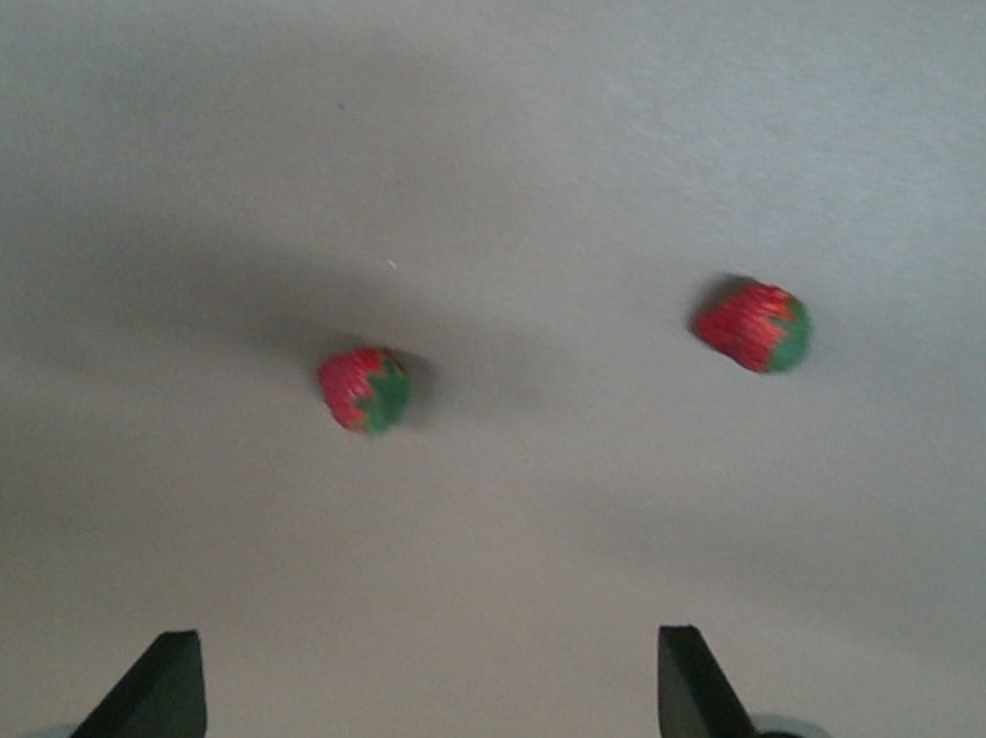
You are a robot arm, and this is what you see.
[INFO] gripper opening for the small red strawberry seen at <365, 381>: 1 inch.
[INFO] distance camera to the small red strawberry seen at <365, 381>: 11 inches.
